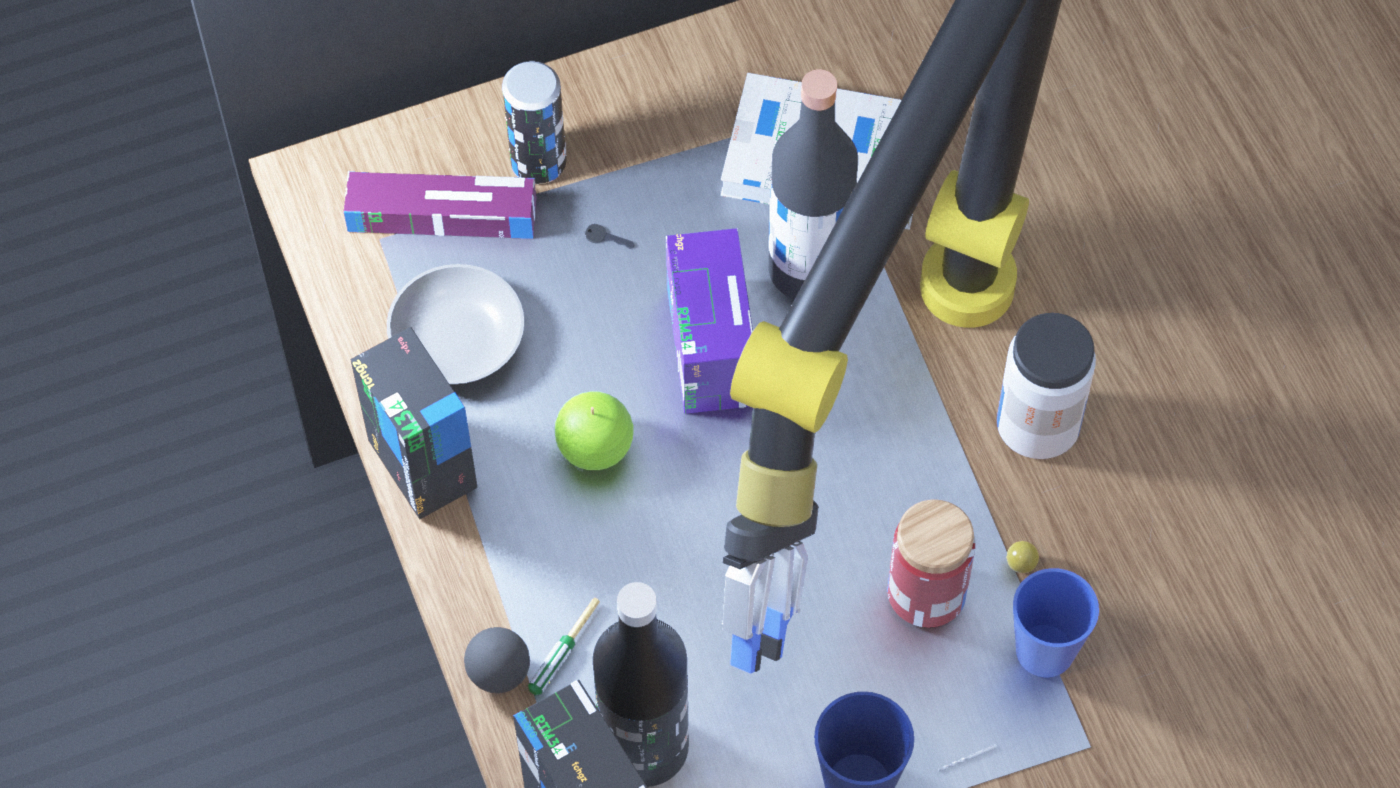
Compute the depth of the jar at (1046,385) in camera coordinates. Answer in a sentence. The camera is separated from the jar at (1046,385) by 2.57 meters.
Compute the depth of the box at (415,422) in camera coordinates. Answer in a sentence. The camera is separated from the box at (415,422) by 2.53 meters.
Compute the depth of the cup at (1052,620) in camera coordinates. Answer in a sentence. The camera is separated from the cup at (1052,620) by 2.60 meters.
